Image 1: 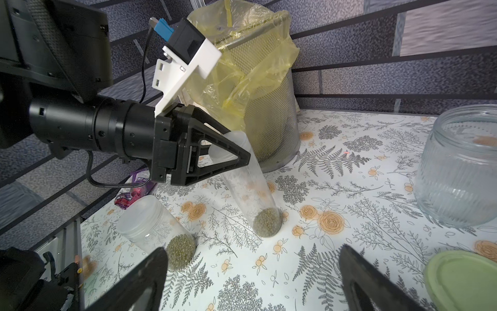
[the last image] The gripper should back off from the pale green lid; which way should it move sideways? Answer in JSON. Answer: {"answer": "left"}
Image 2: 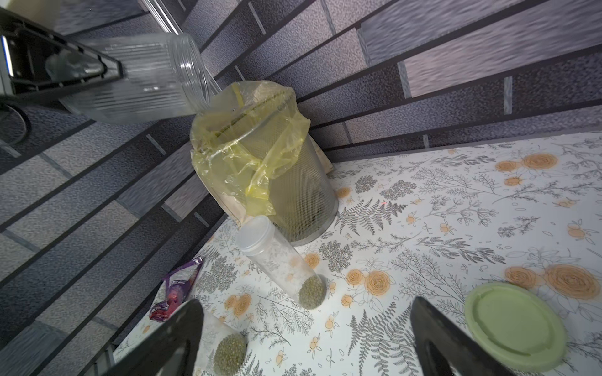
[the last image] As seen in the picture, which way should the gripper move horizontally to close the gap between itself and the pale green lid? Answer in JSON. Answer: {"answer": "right"}
